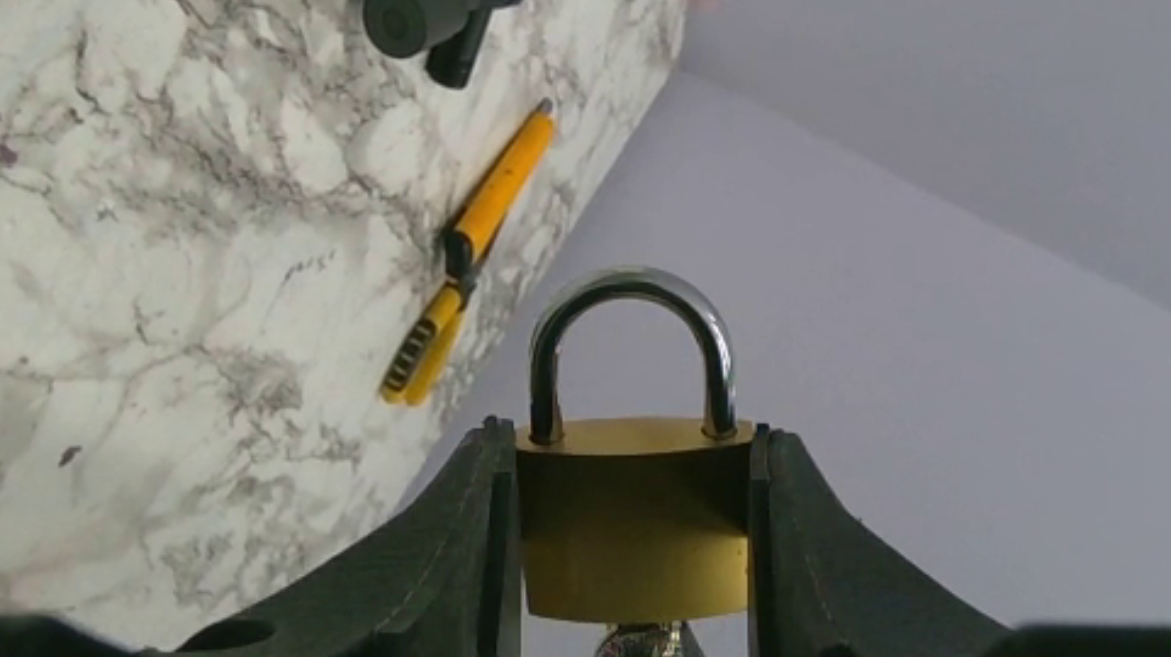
how long is the padlock at (634, 504) actually, not in the image 5.4 cm
Grasp planning: width of the padlock at (634, 504)? 3.4 cm
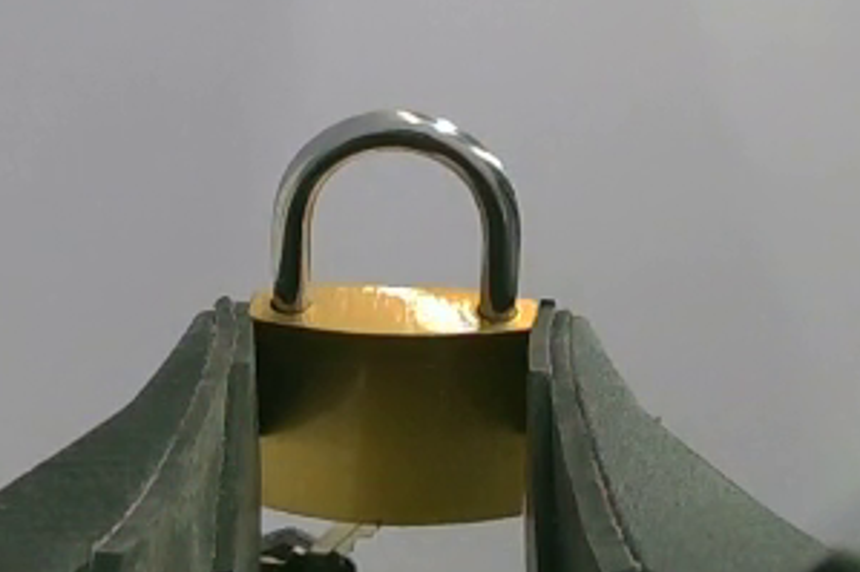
how long is the brass padlock at (392, 386) actually, not in the image 5.1 cm
Grasp planning: width of the brass padlock at (392, 386)? 3.5 cm
